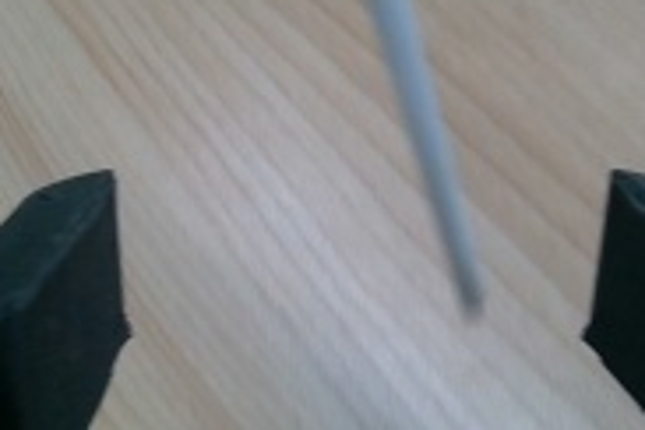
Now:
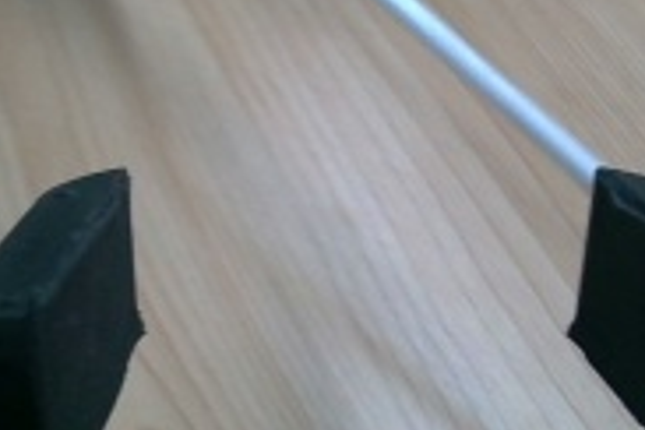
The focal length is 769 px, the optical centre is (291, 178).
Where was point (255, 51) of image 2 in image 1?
[124, 32]
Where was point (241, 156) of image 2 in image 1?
[120, 142]
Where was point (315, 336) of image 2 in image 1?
[224, 318]
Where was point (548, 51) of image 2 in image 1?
out of view
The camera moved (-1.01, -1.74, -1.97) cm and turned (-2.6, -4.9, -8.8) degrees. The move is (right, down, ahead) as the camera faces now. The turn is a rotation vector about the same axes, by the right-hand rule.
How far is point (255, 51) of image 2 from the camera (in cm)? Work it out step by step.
Same point in image 1: (124, 32)
Lens distortion: small
Corrected for the turn = (124, 32) rotated by (2.6, 4.9, 8.8) degrees = (217, -21)
Disparity in y = -21 − 51 = -72 px
Pixels from centre = -21 − 178 = -199 px
Depth = (focal length × move down − pixels from centre × move ahead) / disparity = (769 × (-1.74) − (-199) × (-1.97)) / (-72) = (-1338.06 − 392.03) / (-72) = -1730.09 / (-72) = 24.0 cm
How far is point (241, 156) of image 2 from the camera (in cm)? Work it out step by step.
Same point in image 1: (120, 142)
Lens distortion: small
Corrected for the turn = (120, 142) rotated by (2.6, 4.9, 8.8) degrees = (197, 87)
Disparity in y = 87 − 156 = -69 px
Pixels from centre = 87 − 178 = -91 px
Depth = (focal length × move down − pixels from centre × move ahead) / disparity = (769 × (-1.74) − (-91) × (-1.97)) / (-69) = (-1338.06 − 179.27) / (-69) = -1517.33 / (-69) = 22.0 cm
